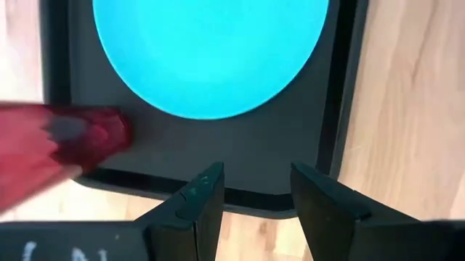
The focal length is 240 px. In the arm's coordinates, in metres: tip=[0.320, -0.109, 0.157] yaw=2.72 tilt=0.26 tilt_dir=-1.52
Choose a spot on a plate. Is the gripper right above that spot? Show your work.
Plate: pixel (211, 51)
Spot straight below the gripper: (261, 133)
Gap right in the image ≈ -0.054 m
Gap up in the image ≈ 0.090 m
Image right, in the arm's axes = (cos(yaw), sin(yaw)) = (cos(2.72), sin(2.72)) = (-0.912, 0.409)
Image up, in the arm's axes = (-sin(yaw), cos(yaw)) = (-0.409, -0.912)
Move = gap right × image right + gap up × image up = -0.054 × (-0.912, 0.409) + 0.090 × (-0.409, -0.912) = (0.012, -0.104) m
Goal = tip + move = (0.320, -0.109) + (0.012, -0.104) = (0.332, -0.213) m
Length of the move = √(0.012² + (-0.104)²) = 0.105 m
Lined up (within 0.02 m)? 0.105 ≥ 0.02, so no
